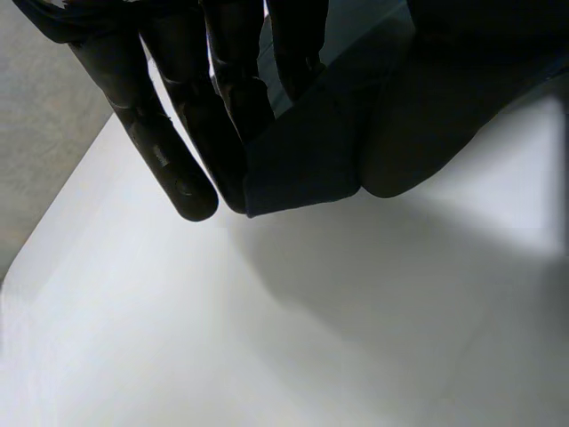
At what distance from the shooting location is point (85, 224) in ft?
1.32

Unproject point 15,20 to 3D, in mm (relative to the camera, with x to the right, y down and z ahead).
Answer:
(-325, -236, 419)

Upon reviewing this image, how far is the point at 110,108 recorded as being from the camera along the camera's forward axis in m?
0.51

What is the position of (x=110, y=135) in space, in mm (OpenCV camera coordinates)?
(-241, -112, 479)

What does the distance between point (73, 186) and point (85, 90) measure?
0.14 metres

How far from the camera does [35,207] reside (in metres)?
0.50

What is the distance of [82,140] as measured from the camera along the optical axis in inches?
19.76

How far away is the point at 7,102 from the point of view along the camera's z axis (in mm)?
441

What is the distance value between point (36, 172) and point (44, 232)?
86 millimetres

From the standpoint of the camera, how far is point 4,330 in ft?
1.39

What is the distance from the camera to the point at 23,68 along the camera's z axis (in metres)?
0.44

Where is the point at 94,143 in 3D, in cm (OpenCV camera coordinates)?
(-27.6, -10.5, 50.2)

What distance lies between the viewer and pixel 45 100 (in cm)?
46.2

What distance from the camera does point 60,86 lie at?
1.528 ft

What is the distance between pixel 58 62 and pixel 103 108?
75mm
